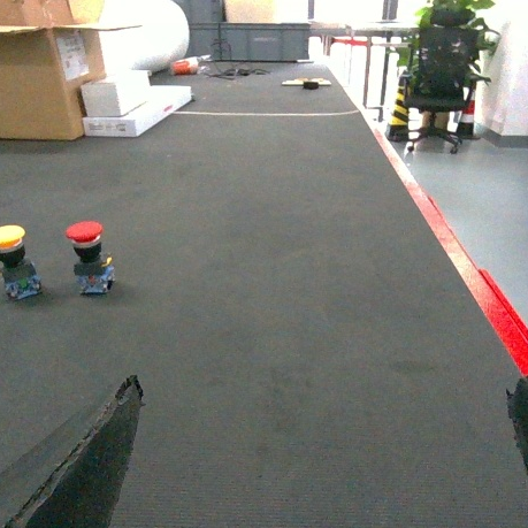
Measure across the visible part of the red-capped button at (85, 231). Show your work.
Actual span ≈ 3.7 cm
Edges: (66, 234), (102, 229)
Span in the image = √((102 − 66)² + (234 − 229)²) = 36 px
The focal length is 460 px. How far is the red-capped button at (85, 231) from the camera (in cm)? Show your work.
Depth = focal length × actual span / span in the image = 460 × 3.7 / 36 = 47.3 cm
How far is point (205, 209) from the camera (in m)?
0.77
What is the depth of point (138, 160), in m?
1.00
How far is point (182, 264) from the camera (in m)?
0.60
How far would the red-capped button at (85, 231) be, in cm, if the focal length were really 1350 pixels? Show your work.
Depth = focal length × actual span / span in the image = 1350 × 3.7 / 36 = 138.8 cm
